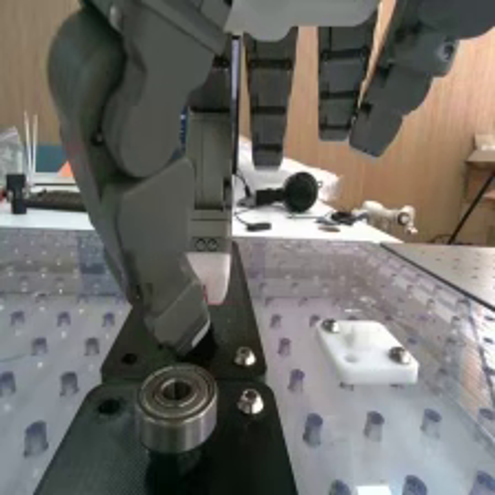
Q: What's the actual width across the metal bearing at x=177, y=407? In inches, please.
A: Around 0.8 inches.
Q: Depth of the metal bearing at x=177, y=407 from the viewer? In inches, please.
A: Around 3.2 inches.
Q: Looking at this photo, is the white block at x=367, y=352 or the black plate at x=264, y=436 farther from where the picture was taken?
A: The white block.
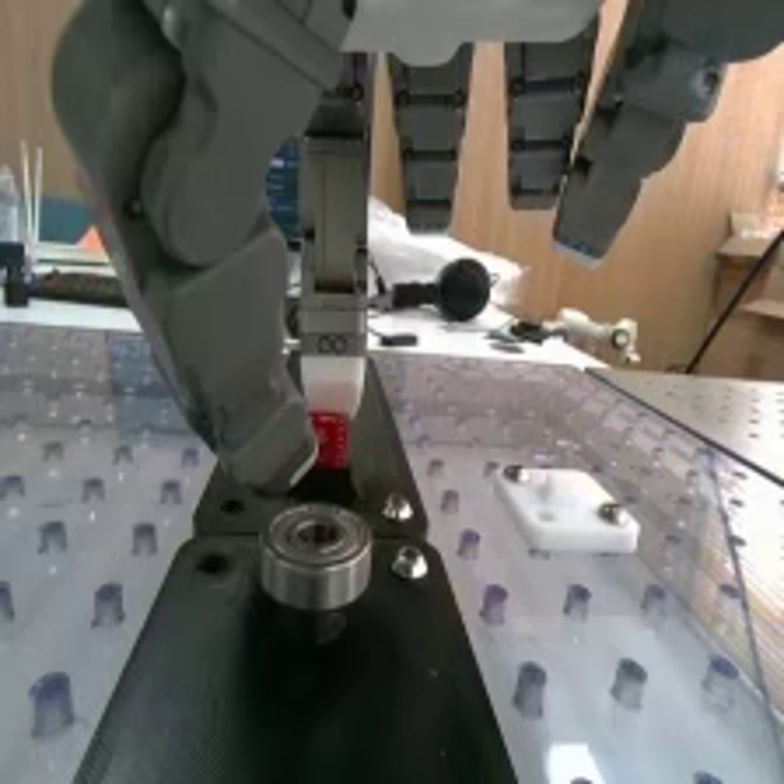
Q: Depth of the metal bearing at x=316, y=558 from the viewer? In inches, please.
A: Around 3.7 inches.
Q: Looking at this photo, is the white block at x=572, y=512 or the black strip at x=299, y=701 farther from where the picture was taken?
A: The white block.
